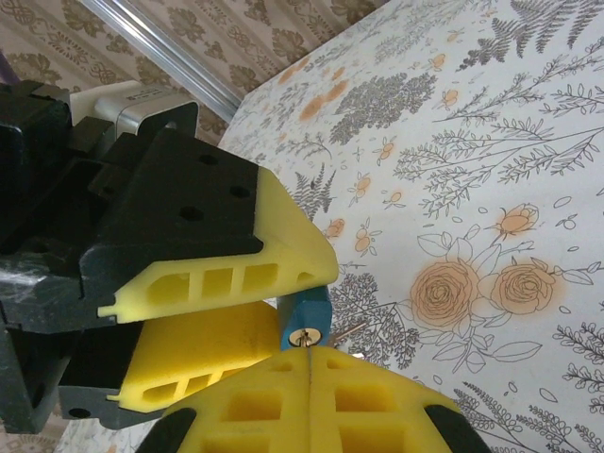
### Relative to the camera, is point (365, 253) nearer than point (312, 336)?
no

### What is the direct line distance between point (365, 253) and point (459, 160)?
~8.9 centimeters

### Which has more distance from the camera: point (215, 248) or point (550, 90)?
point (550, 90)

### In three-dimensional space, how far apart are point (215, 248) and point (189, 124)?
~10.6 centimeters

